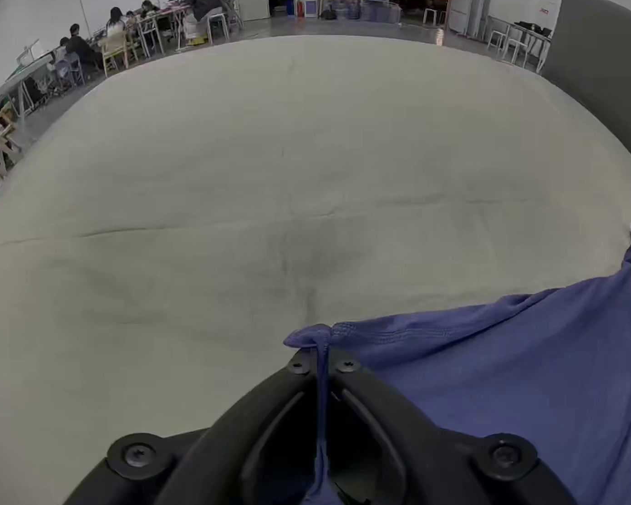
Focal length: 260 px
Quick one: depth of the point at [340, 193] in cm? 27.7 cm
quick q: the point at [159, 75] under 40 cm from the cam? no
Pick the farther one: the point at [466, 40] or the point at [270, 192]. the point at [466, 40]
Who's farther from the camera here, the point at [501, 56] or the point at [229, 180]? the point at [501, 56]
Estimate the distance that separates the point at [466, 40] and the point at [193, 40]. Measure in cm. 531.0 cm
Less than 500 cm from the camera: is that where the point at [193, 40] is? yes
